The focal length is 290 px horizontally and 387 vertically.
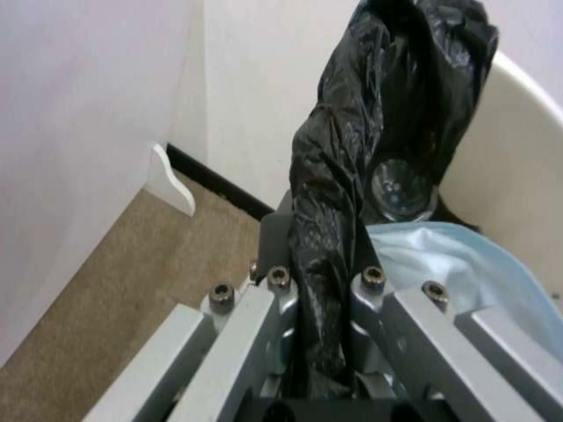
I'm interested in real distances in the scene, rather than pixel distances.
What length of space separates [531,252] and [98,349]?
23.91 inches

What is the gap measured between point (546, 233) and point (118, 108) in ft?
1.81

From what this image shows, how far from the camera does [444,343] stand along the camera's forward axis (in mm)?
65

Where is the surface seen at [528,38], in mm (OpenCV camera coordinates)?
(512, -266, 593)

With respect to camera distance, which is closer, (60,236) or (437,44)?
(437,44)

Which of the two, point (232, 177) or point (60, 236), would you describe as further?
point (232, 177)

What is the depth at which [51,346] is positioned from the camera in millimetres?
471

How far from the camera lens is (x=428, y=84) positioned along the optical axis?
0.14m

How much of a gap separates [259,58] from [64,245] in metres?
0.49

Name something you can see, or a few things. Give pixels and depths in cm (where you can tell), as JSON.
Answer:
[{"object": "pale blue tissue", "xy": [463, 263], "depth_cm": 15.5}, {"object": "clear bottle", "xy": [402, 187]}, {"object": "bag", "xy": [375, 88], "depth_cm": 12.0}]

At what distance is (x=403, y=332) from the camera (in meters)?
0.08

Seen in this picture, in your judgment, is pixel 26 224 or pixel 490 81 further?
pixel 26 224

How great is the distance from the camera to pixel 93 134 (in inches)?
17.09

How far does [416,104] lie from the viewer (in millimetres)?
149

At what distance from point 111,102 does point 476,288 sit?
0.50 m

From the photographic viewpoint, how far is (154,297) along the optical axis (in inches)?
23.80

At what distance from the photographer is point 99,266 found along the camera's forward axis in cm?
58.1

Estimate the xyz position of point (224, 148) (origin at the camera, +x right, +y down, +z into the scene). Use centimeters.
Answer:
(-16.0, -12.9, 80.7)
